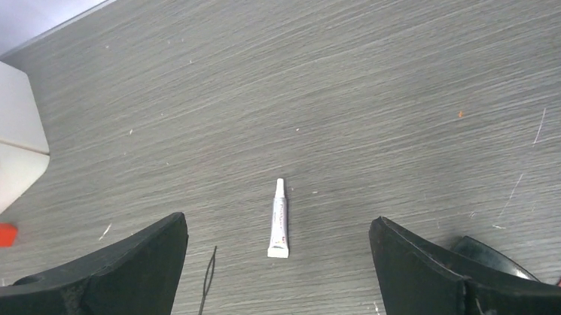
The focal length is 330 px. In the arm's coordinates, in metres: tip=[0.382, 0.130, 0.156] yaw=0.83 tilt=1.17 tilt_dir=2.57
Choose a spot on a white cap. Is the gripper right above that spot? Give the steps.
White cap: pixel (279, 195)
Going straight down, the gripper lands at: (343, 245)
Offset right in the picture ≈ -0.055 m
Offset up in the picture ≈ 0.046 m
Picture right, in the arm's axes = (cos(yaw), sin(yaw)) = (cos(0.83), sin(0.83)) = (0.675, 0.738)
Picture up, in the arm's axes = (-sin(yaw), cos(yaw)) = (-0.738, 0.675)
Move = offset right × picture right + offset up × picture up = -0.055 × (0.675, 0.738) + 0.046 × (-0.738, 0.675) = (-0.071, -0.010) m
Target = tip + move = (0.382, 0.130) + (-0.071, -0.010) = (0.311, 0.120) m
Length of the move = √((-0.071)² + (-0.010)²) = 0.072 m
Lined up (within 0.02 m)? 0.072 ≥ 0.02, so no
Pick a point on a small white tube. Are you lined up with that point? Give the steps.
Small white tube: pixel (277, 249)
Going straight down, the gripper lands at: (343, 245)
Offset right in the picture ≈ -0.059 m
Offset up in the picture ≈ -0.002 m
Picture right, in the arm's axes = (cos(yaw), sin(yaw)) = (cos(0.83), sin(0.83)) = (0.675, 0.738)
Picture up, in the arm's axes = (-sin(yaw), cos(yaw)) = (-0.738, 0.675)
Move = offset right × picture right + offset up × picture up = -0.059 × (0.675, 0.738) + (-0.002) × (-0.738, 0.675) = (-0.038, -0.045) m
Target = tip + move = (0.382, 0.130) + (-0.038, -0.045) = (0.344, 0.085) m
Length of the move = √((-0.038)² + (-0.045)²) = 0.059 m
Lined up (within 0.02 m)? 0.059 ≥ 0.02, so no
